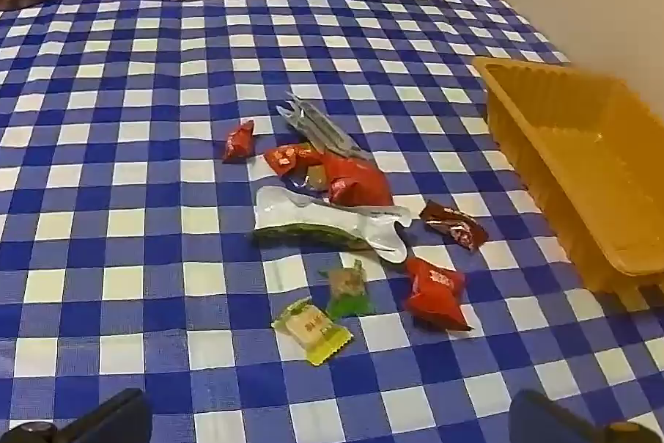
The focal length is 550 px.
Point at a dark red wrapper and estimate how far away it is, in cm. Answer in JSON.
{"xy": [437, 288], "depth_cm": 34.3}
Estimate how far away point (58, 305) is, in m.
0.327
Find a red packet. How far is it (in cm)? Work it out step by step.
Location: (355, 182)
Edges: (357, 158), (357, 206)
Span in pixels = 206 - 158 = 48 px
Actual span ≈ 3.7 cm
Distance = focal length × actual span / span in pixels = 550 × 3.7 / 48 = 42.4 cm
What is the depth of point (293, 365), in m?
0.327
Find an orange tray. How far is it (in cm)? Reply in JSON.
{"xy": [632, 208], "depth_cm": 48.6}
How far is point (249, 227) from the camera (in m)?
0.402
